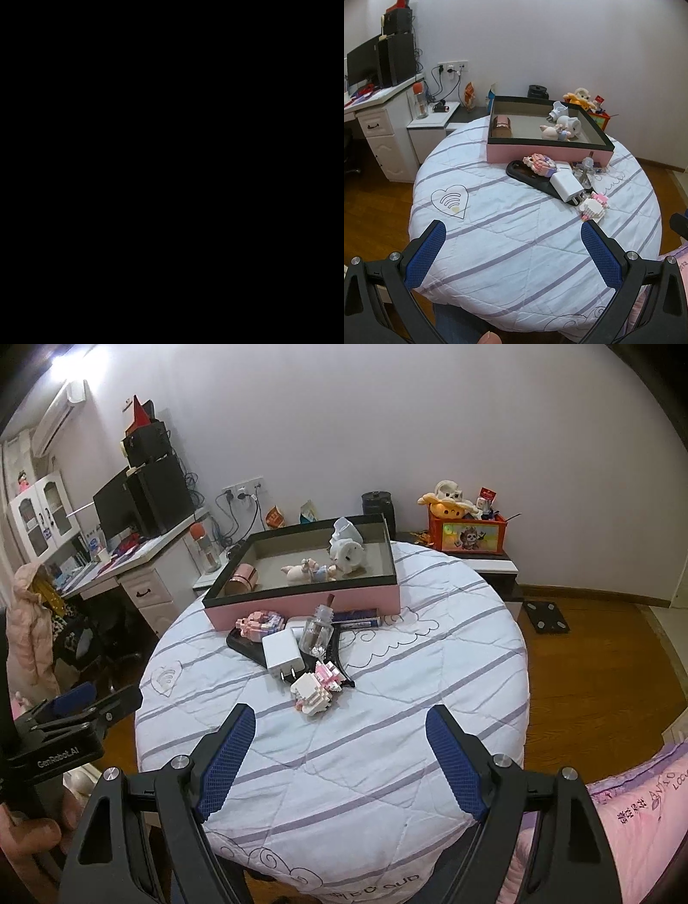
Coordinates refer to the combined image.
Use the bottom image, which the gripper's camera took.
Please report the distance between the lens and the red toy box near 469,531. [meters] 0.932 meters
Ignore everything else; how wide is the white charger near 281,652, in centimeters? 3.9 centimeters
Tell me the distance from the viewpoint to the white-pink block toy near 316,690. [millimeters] 253 millimeters
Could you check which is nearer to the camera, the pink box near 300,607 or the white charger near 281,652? The white charger
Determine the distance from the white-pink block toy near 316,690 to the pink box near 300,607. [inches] 5.4 inches
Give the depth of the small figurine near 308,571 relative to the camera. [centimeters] 38.2 centimeters
